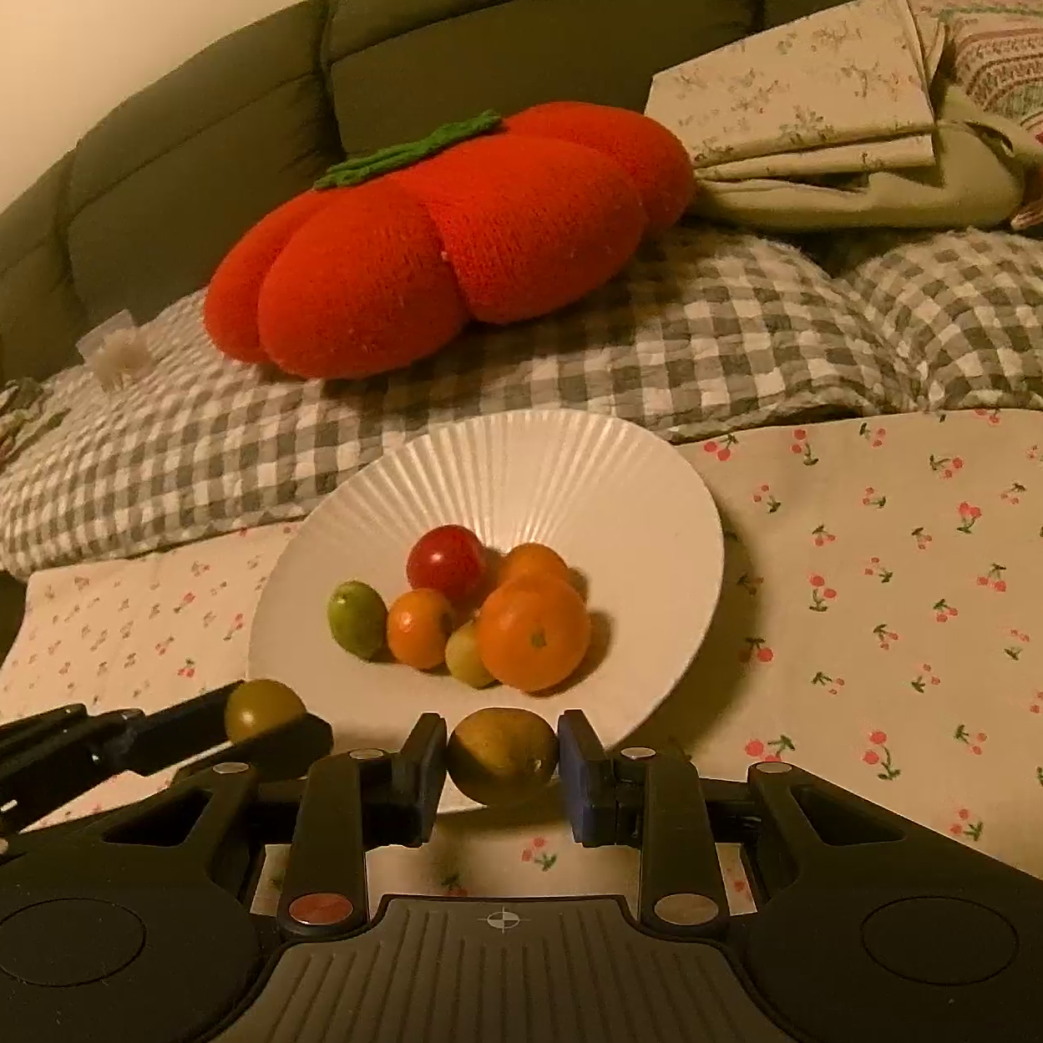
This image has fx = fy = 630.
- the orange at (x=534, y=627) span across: 0.041 m
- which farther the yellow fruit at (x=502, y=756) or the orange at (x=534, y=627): the orange
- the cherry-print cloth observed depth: 0.209 m
